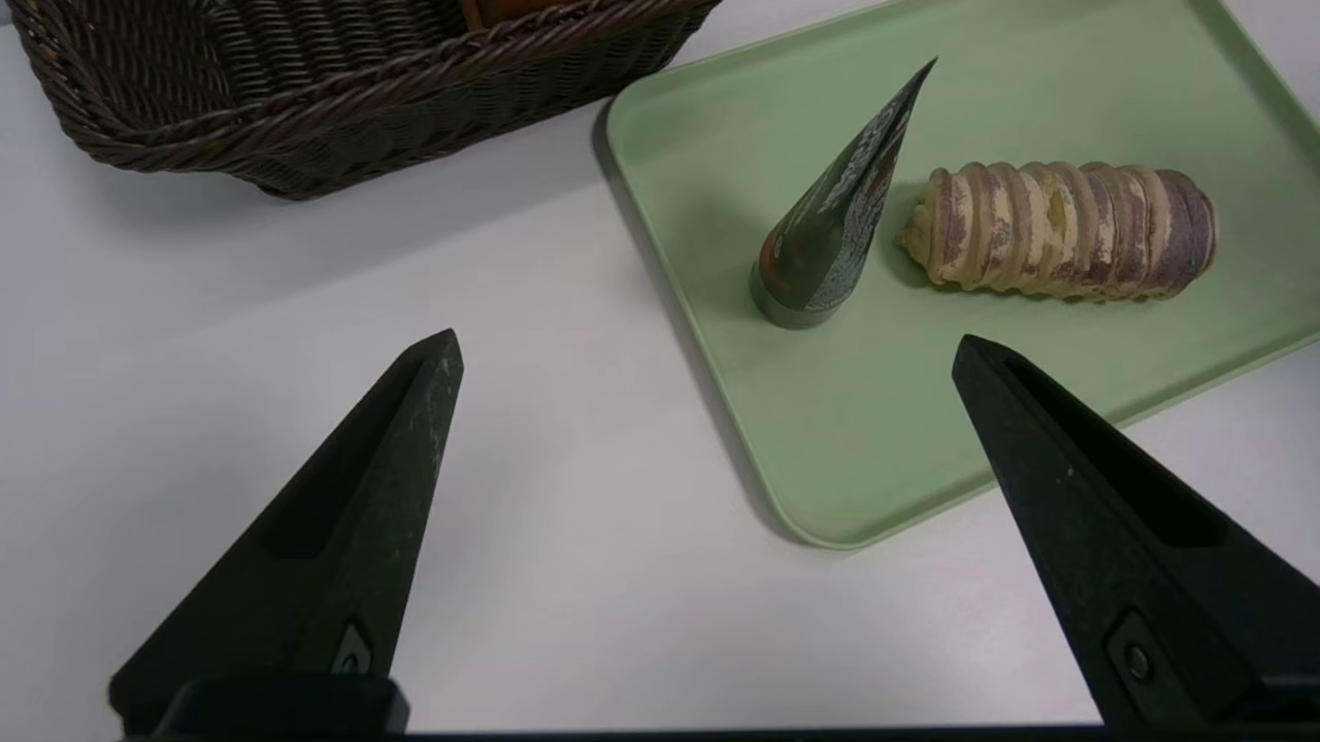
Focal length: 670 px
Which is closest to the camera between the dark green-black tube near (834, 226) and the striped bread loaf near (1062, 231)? The dark green-black tube.
